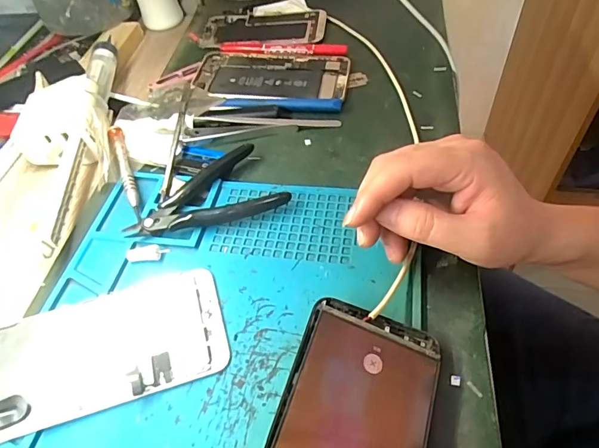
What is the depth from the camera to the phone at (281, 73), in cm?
45.0
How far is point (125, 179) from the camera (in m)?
0.356
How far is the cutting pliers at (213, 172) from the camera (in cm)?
34.4
